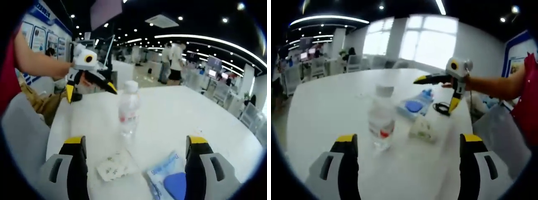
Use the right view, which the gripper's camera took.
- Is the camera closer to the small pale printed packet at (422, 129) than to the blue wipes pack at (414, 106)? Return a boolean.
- true
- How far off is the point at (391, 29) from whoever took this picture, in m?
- Around 2.697 metres.
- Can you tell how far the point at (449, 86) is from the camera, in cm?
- That's 33.1 centimetres.
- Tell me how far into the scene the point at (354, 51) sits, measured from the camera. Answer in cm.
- Close to 227.2 centimetres.
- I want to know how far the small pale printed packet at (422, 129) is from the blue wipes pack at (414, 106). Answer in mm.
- Looks like 192 millimetres.
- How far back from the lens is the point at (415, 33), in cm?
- 237.0 centimetres, roughly.
